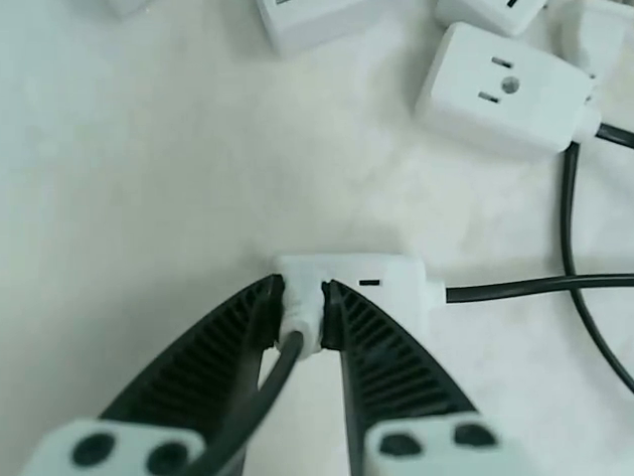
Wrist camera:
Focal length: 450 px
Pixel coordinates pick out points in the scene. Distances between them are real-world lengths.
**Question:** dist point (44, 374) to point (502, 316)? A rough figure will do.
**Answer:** ~160 mm.

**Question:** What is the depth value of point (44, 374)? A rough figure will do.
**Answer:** ~159 mm.

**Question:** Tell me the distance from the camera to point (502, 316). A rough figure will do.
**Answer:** ~159 mm.

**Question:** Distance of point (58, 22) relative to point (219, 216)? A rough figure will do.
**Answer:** ~90 mm.

